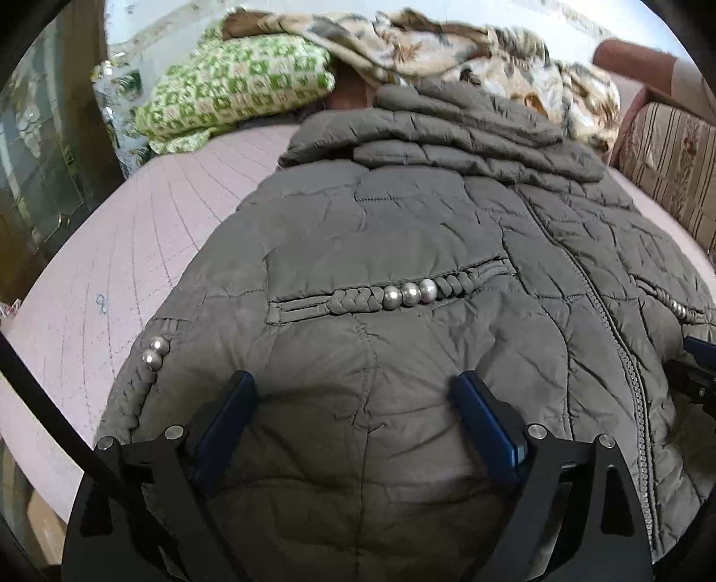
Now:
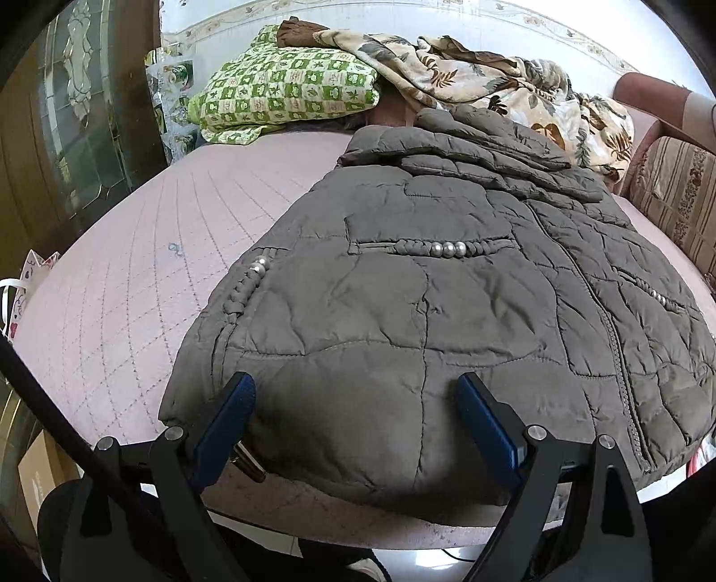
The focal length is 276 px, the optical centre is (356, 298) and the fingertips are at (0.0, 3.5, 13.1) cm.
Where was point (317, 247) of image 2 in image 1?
[226, 313]
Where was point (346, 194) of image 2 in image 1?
[273, 215]
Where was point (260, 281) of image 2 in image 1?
[156, 378]
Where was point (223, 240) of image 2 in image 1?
[144, 288]
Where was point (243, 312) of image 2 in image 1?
[137, 426]
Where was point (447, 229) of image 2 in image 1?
[408, 259]
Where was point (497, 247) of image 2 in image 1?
[483, 279]
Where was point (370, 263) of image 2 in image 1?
[294, 337]
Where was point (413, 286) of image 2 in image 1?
[351, 381]
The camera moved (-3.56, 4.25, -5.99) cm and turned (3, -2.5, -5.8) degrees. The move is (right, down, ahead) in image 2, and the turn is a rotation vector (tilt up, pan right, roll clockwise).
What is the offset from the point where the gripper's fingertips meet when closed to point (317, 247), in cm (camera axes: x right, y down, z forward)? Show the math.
Same point in image 1: (226, 313)
Lens distortion: too large to triangulate
Estimated depth ≈ 18.4 cm
Right of the camera = (x - centre x) × depth / focal length = (317 - 356) × 18.4 / 276 = -2.6 cm
Down from the camera = (y - centre y) × depth / focal length = (247 - 298) × 18.4 / 276 = -3.4 cm
From the fingertips = (right, down, depth) - fingertips = (-2.6, -3.4, 18.4) - (0.0, 3.5, 13.1) = (-2.6, -6.9, 5.3) cm
Is that point where the fingertips would close? no
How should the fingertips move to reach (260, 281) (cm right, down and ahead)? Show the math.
Same point in image 1: (156, 378)
Lens distortion: too large to triangulate
Estimated depth ≈ 15.7 cm
Right of the camera ≈ -5.7 cm
Down from the camera ≈ -1.0 cm
From the fingertips = (right, down, depth) - fingertips = (-5.7, -1.0, 15.7) - (0.0, 3.5, 13.1) = (-5.7, -4.5, 2.6) cm
Is that point where the fingertips would close? no
